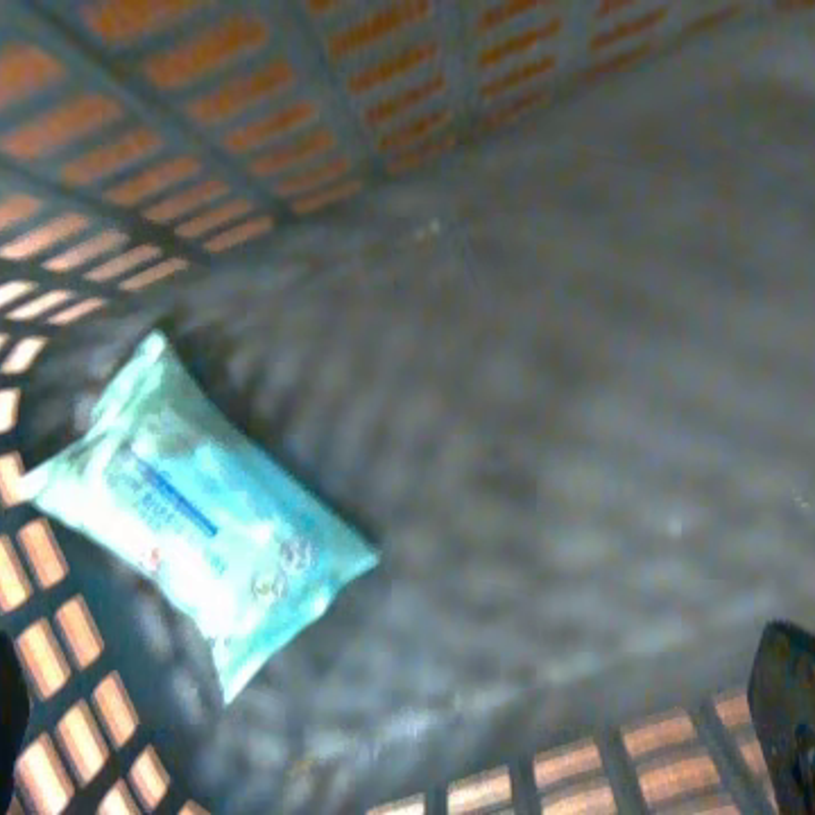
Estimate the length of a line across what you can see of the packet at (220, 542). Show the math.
Physical span ≈ 12.2 cm
Edge pixels: (92, 410), (303, 628)
Span in pixels = √((303 - 92)² + (628 - 410)²) = 303 px
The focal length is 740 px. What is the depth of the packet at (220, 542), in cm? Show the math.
Distance = focal length · physical span / span in pixels = 740 · 12.2 / 303 = 29.8 cm
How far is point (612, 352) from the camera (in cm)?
29.0
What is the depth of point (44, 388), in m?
0.302
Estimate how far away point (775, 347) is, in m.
0.282
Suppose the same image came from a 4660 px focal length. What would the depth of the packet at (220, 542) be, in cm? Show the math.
Distance = focal length · physical span / span in pixels = 4660 · 12.2 / 303 = 187.6 cm
